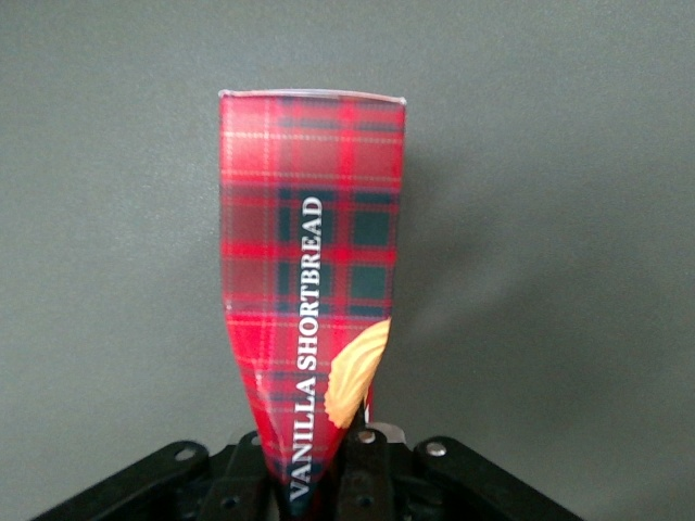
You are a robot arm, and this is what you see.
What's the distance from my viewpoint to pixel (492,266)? 19.4 cm.
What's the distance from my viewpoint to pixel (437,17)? 17.9 cm.
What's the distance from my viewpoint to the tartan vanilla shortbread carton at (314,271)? 9.3 cm.
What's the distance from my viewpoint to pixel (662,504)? 20.9 cm.
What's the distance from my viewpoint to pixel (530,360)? 20.0 cm.
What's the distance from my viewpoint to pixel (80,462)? 21.6 cm.
